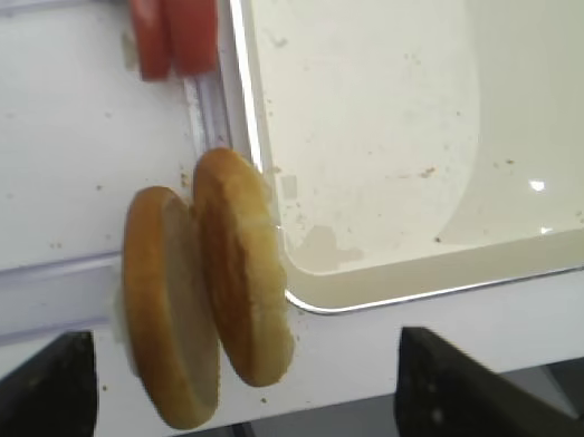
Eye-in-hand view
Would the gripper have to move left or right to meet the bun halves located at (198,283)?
left

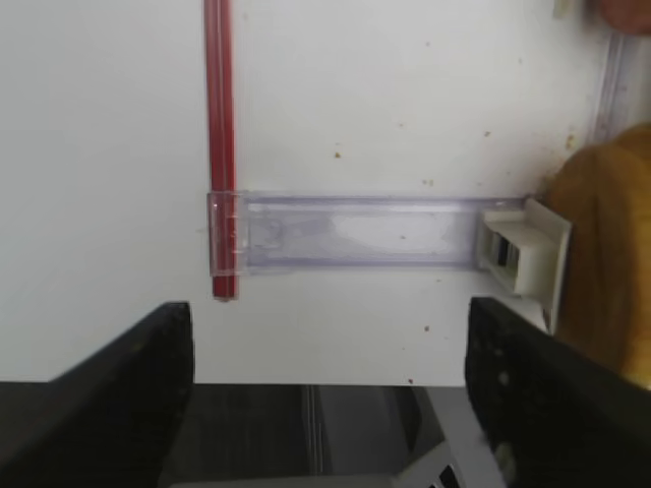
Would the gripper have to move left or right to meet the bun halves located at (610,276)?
right

